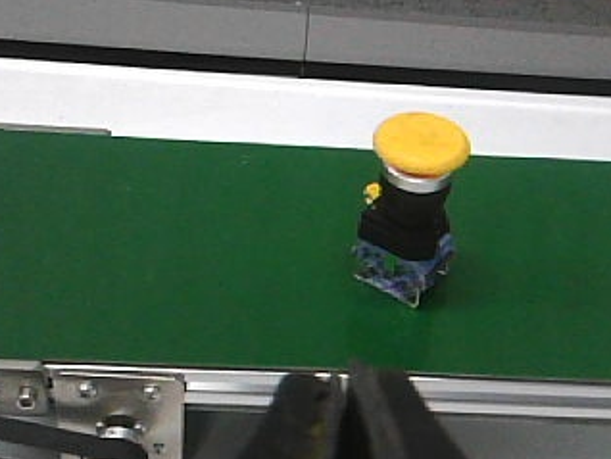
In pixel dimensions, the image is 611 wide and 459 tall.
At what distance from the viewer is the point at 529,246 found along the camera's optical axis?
428 mm

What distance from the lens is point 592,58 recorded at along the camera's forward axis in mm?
642

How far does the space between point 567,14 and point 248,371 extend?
37.2 centimetres

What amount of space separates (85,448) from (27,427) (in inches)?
0.88

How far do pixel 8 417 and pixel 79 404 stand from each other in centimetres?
2.7

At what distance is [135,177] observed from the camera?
45.0 cm

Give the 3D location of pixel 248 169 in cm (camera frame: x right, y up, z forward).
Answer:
(-2.8, 2.9, 46.0)

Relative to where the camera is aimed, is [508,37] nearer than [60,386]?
No

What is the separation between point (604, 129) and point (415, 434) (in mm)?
563

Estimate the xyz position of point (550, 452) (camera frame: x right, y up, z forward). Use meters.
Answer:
(0.112, -0.101, 0.427)

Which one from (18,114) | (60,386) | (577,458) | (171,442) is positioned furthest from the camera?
(18,114)

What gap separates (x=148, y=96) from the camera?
0.623m

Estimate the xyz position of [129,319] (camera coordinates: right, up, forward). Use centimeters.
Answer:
(-7.0, -3.6, 38.1)

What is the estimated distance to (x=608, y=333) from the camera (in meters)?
0.389

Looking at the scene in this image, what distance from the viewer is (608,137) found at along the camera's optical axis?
24.29 inches

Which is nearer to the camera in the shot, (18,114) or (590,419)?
(590,419)

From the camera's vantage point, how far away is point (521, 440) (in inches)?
16.98

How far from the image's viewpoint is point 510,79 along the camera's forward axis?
65.8cm

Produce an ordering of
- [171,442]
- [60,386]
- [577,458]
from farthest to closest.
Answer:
[577,458]
[171,442]
[60,386]

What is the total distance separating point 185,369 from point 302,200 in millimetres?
114

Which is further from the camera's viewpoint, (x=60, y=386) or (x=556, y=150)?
(x=556, y=150)

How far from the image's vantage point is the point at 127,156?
0.462 m

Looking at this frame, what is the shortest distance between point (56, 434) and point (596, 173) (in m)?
0.286
